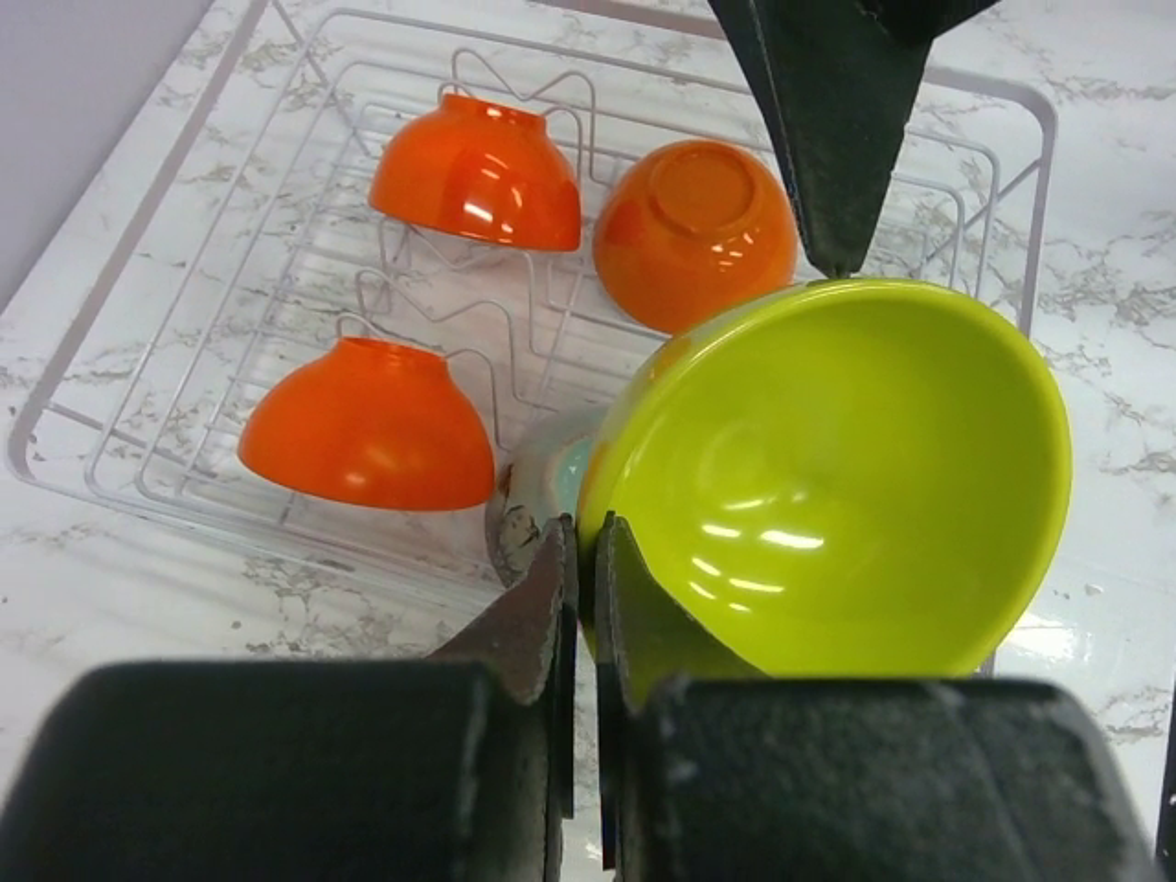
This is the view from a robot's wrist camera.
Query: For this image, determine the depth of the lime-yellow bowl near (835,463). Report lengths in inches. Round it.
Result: 7 in
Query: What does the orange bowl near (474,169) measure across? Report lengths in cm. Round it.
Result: 9 cm
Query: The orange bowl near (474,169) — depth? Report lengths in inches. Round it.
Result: 13 in
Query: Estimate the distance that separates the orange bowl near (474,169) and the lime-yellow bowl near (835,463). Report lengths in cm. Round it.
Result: 23 cm
